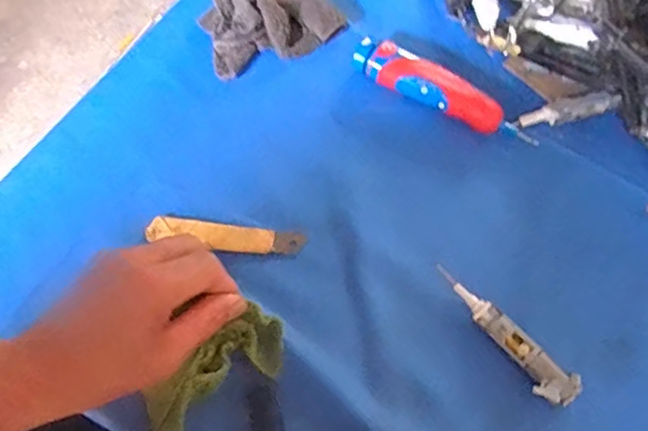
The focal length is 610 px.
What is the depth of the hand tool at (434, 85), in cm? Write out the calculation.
Edge pixels: (353, 53), (536, 142)
Actual span parallel to the image plane ≈ 16.4 cm
Span in pixels = sqrt((536 - 353)^2 + (142 - 53)^2) = 203 px
Depth = focal length * actual span / span in pixels = 610 * 16.4 / 203 = 49.3 cm
